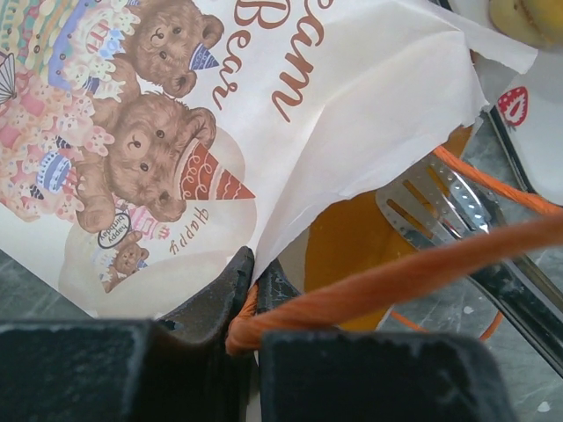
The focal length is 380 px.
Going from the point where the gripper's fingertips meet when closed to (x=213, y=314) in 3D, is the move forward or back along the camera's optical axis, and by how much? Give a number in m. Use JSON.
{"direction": "back", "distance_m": 0.063}

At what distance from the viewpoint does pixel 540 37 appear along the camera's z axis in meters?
0.318

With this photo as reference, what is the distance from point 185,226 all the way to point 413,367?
167 millimetres

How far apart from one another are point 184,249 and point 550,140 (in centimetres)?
34.3

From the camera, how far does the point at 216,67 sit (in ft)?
0.611

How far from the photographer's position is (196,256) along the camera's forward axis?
0.184 meters

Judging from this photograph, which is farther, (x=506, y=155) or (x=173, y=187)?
(x=506, y=155)

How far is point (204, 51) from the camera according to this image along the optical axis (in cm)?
18.8

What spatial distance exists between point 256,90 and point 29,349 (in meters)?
0.162

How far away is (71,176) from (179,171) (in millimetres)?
65

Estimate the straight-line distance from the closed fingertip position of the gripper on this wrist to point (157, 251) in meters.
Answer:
0.069

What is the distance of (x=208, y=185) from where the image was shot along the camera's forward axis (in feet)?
0.604

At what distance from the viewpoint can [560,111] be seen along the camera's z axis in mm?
350

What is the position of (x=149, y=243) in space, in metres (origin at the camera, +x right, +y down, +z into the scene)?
(-0.068, 0.017, 0.193)

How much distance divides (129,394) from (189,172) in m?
0.165

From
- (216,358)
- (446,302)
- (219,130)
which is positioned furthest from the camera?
(446,302)

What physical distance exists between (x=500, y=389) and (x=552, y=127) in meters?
0.400

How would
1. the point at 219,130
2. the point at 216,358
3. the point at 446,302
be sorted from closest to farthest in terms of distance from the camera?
the point at 216,358, the point at 219,130, the point at 446,302

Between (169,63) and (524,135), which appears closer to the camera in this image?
(169,63)

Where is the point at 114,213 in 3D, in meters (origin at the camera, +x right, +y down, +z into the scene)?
(-0.089, 0.001, 0.199)

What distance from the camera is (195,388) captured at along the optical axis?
4.9 cm

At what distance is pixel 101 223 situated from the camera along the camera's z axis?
200 mm

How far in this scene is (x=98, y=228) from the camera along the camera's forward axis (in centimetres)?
20.1

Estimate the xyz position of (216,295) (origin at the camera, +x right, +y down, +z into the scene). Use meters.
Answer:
(-0.017, 0.022, 0.098)

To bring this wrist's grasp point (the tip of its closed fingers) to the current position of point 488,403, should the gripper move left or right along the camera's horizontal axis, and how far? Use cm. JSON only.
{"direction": "right", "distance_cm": 2.6}

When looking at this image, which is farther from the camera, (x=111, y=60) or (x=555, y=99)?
(x=555, y=99)

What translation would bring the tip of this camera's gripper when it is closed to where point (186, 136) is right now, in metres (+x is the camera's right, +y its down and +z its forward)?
(-0.039, -0.056, 0.041)
